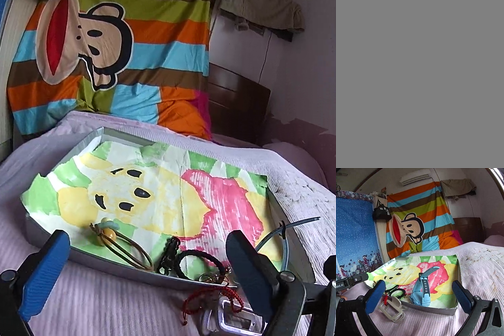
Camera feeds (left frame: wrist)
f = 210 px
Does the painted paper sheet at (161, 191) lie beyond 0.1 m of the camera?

Yes.

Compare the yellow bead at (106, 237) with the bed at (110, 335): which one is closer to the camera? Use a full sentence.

Between the yellow bead at (106, 237) and the bed at (110, 335), the lens is nearest to the bed.

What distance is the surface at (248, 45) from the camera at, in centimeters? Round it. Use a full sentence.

The distance from the camera to the surface at (248, 45) is 144 cm.

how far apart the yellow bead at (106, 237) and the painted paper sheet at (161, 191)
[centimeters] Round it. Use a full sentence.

Going straight from the yellow bead at (106, 237) to the painted paper sheet at (161, 191) covers 14 cm.

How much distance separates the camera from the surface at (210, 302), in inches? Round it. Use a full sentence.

The range from the camera to the surface at (210, 302) is 6 in.

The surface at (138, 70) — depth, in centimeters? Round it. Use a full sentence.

The surface at (138, 70) appears at a camera distance of 121 cm.

